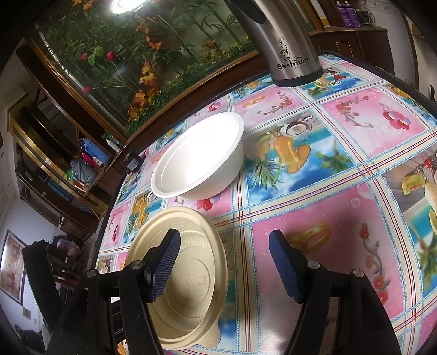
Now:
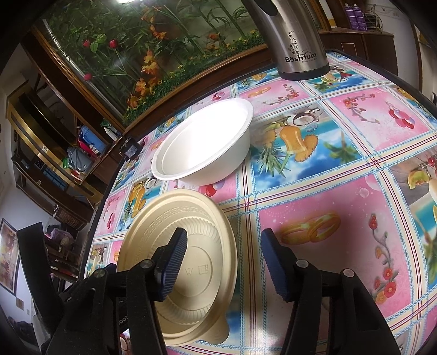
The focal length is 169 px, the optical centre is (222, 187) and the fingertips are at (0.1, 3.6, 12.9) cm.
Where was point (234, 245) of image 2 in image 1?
[224, 257]
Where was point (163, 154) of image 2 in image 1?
[161, 171]
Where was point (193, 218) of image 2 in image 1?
[191, 232]
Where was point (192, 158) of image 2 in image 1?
[189, 174]
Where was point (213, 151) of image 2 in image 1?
[208, 167]
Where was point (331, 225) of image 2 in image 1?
[321, 237]
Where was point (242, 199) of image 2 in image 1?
[237, 213]
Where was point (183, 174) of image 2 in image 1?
[180, 191]
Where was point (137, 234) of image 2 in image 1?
[140, 248]
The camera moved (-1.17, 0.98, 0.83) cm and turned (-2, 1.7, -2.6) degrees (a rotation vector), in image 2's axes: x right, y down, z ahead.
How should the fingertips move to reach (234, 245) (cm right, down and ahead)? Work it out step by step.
Match in image 1: (224, 257)
Lens distortion: small
With the camera's turn undone = (224, 257) rotated by (2, -1.7, 2.6) degrees = (216, 250)
Parallax in x = 216 - 234 = -18 px
Pixels from centre = 216 - 222 = -6 px
Depth = (focal length · move right - pixels from centre · move ahead) / parallax = (169 · (-1.17) - (-6) · 0.83) / (-18) = (-197.73 - (-4.98)) / (-18) = -192.75 / (-18) = 10.7 cm
Right of the camera = (x - centre x) · depth / focal length = (234 - 222) · 10.7 / 169 = 0.8 cm
Down from the camera = (y - centre y) · depth / focal length = (245 - 187) · 10.7 / 169 = 3.7 cm
Offset = (right, down, depth) - fingertips = (0.8, 3.7, 10.7) - (0.1, 3.6, 12.9) = (0.7, 0.1, -2.2) cm
Between the fingers? yes
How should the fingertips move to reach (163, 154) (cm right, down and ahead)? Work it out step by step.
Match in image 1: (161, 171)
Lens distortion: small
With the camera's turn undone = (161, 171) rotated by (2, -1.7, 2.6) degrees = (156, 162)
Parallax in y = 162 - 154 = 8 px, too small to triangulate
Depth by eye ≈ 23.5 cm
Right of the camera ≈ -8.9 cm
Down from the camera ≈ -4.9 cm
Offset = (right, down, depth) - fingertips = (-8.9, -4.9, 23.5) - (0.1, 3.6, 12.9) = (-9.0, -8.5, 10.6) cm
Between the fingers? no
